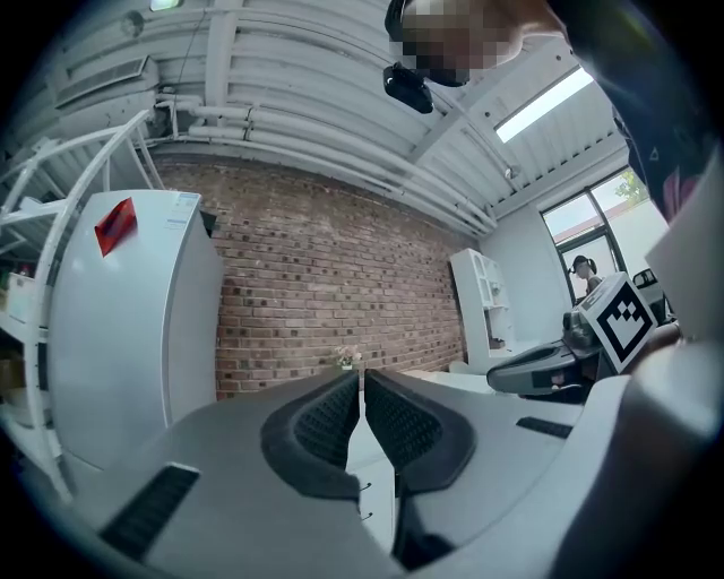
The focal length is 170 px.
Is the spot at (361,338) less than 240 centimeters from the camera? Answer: yes
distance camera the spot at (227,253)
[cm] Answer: 92.9 centimeters
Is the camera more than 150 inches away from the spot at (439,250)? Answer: no
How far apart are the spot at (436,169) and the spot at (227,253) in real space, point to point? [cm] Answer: 238.8 centimeters
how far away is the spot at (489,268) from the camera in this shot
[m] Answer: 2.013 meters
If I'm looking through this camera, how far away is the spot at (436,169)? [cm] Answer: 181.3 centimeters
